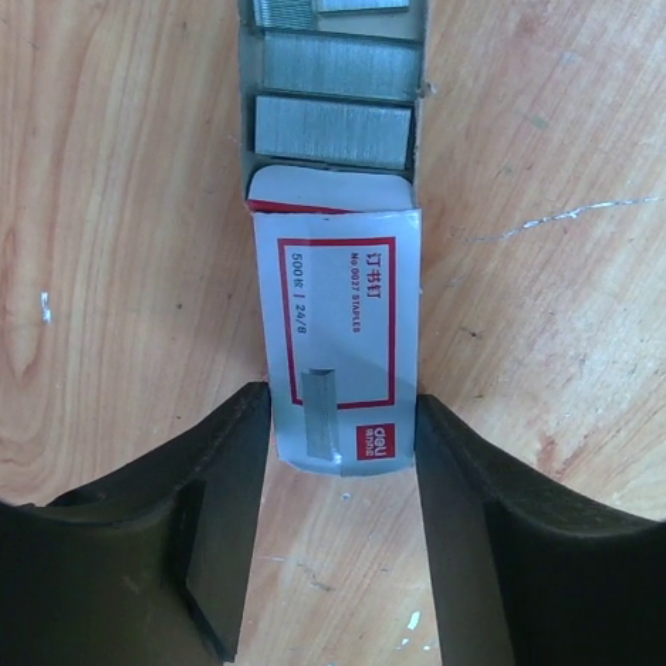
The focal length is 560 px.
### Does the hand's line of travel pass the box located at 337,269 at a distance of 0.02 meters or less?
no

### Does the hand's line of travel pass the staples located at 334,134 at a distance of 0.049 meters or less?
no

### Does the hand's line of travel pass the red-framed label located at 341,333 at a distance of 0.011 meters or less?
no

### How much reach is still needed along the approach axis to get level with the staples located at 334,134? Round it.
3 centimeters

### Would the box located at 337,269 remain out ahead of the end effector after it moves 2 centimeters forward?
no

